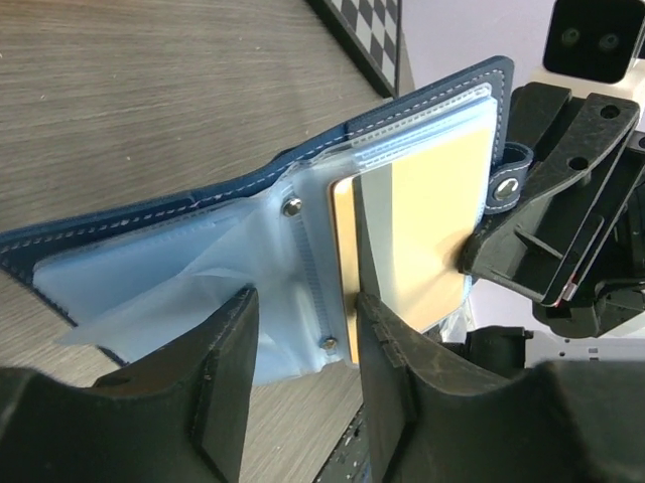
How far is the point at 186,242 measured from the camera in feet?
0.383

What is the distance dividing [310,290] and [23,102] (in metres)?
0.183

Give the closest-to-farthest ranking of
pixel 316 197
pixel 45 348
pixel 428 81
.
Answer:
pixel 316 197, pixel 45 348, pixel 428 81

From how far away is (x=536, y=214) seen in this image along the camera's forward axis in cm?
19.2

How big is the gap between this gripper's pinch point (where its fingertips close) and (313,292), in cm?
0.7

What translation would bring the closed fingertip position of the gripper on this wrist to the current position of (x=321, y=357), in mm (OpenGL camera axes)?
(6, -25, -14)

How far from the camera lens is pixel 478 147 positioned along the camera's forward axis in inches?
5.30

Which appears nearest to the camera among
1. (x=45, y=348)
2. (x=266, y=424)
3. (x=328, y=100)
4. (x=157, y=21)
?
(x=45, y=348)

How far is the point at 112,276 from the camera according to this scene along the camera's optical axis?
11.9 centimetres

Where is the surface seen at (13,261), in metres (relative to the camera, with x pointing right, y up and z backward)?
(-0.084, -0.005, -0.115)

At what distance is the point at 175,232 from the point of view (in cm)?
11.4

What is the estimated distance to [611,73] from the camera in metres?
0.218

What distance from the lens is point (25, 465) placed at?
0.101ft

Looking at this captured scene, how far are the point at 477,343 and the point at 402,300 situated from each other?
0.419 meters

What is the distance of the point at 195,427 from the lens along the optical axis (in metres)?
0.062

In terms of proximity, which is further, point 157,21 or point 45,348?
point 157,21

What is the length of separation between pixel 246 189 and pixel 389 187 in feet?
0.136

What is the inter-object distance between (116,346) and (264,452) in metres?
0.236

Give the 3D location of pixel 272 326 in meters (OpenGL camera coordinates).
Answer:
(-0.017, -0.029, -0.150)

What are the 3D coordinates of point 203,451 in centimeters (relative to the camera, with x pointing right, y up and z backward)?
(-1.9, -3.3, -6.8)

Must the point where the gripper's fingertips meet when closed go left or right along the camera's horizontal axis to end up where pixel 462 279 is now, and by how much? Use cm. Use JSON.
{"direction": "right", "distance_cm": 6.2}

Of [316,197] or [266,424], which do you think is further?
[266,424]

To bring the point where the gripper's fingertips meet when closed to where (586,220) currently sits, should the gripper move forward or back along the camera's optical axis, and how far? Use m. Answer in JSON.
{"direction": "forward", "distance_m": 0.053}

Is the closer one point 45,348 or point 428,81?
point 45,348

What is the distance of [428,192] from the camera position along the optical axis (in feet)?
0.448

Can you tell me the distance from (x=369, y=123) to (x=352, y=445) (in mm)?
401

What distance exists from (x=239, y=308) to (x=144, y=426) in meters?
0.071
